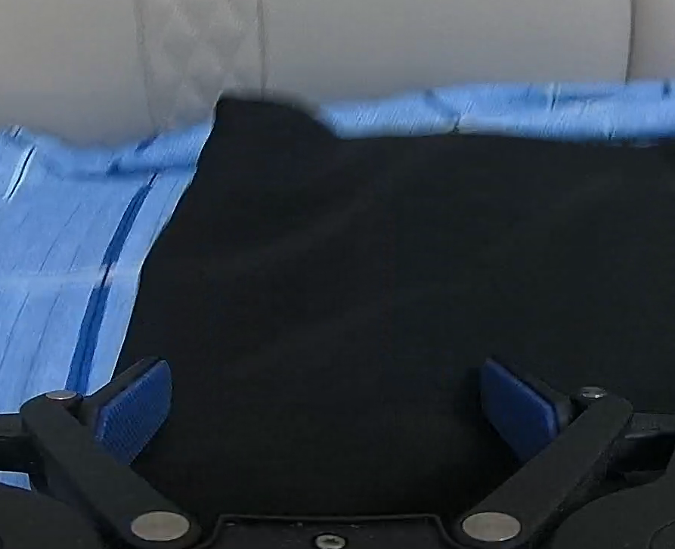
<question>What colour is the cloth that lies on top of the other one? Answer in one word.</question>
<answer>Black</answer>
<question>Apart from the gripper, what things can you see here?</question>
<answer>Black cloth, blue patterned fabric, grey upholstery</answer>
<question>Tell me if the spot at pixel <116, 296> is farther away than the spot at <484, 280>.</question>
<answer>yes</answer>
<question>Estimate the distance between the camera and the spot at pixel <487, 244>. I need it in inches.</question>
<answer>around 8 in</answer>
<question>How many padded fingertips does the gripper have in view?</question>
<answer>There are two padded fingertips.</answer>
